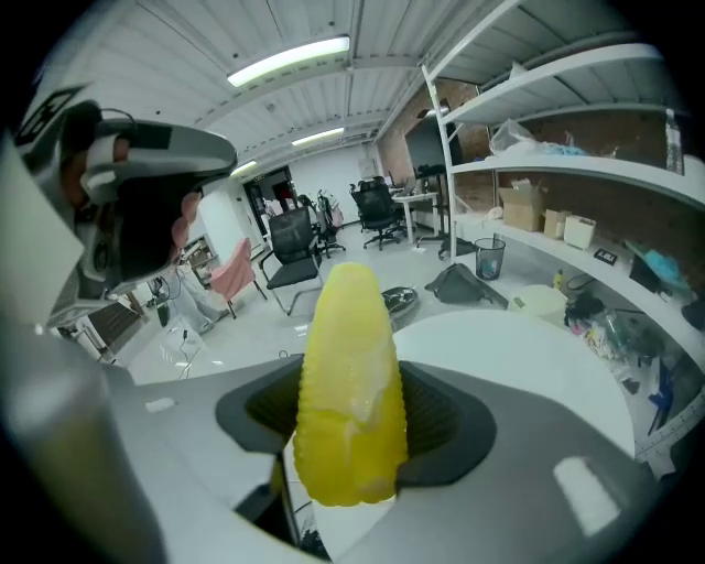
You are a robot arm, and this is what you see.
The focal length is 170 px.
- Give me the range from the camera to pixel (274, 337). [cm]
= 136
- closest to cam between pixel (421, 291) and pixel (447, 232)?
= pixel (421, 291)
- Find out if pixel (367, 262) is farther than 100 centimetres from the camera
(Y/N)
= Y
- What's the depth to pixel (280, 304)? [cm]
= 154
